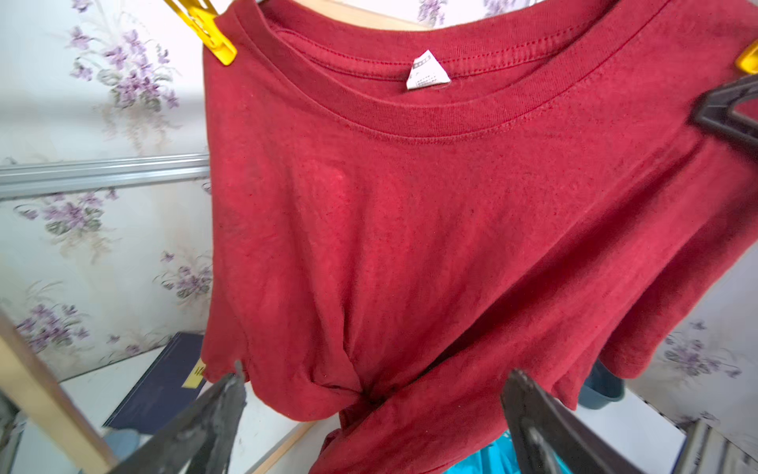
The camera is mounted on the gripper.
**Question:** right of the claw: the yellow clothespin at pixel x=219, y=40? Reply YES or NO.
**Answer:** NO.

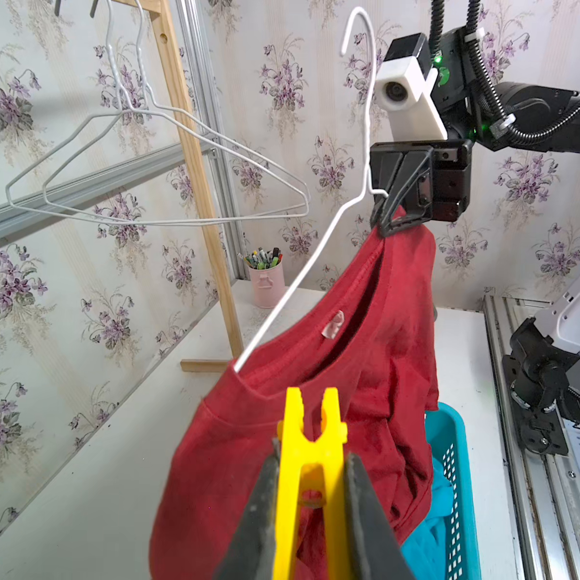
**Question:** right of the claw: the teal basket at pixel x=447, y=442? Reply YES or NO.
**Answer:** YES.

